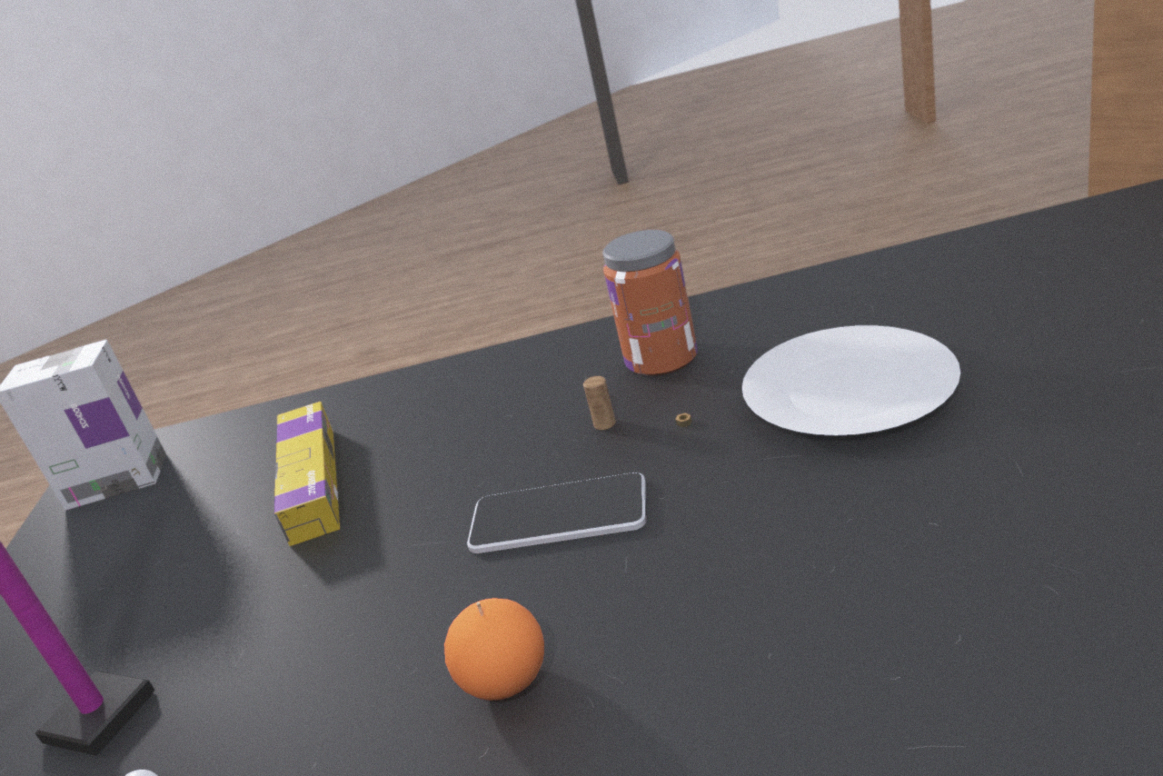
Prompt: How far is the jar at (650, 302) from me, looking through this camera, in cm? A rough figure will do. Just the number.
Response: 95

Prompt: Can you tell how far the plate at (850, 380) is from the camera, in cm? A rough figure will do. Just the number.
Response: 91

Prompt: Calculate the distance from the box at (305, 475) to the plate at (850, 380). Measure in cm. A rough figure will do. Just the number.
Response: 52

Prompt: If I'm looking through this camera, how far away is the box at (305, 475), in cm? A rough figure will do. Just the number.
Response: 91

Prompt: Give me the range from the camera to the cylinder at (599, 402). Measure in cm. A rough figure will do. Just the number.
Response: 92

Prompt: Distance of the jar at (650, 302) relative to the cylinder at (599, 402), in cm? A rough figure will do. Just the number.
Response: 12

Prompt: The surface at (64, 490) is how far from the surface at (8, 696), in cm? A rough figure will do. Just the number.
Response: 29

